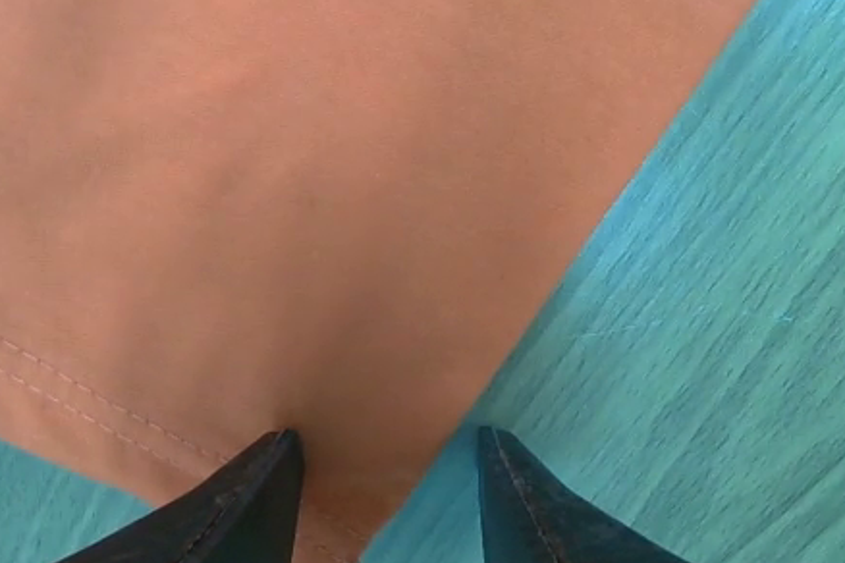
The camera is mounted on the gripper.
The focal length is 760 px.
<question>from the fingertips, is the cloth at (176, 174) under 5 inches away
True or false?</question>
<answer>True.</answer>
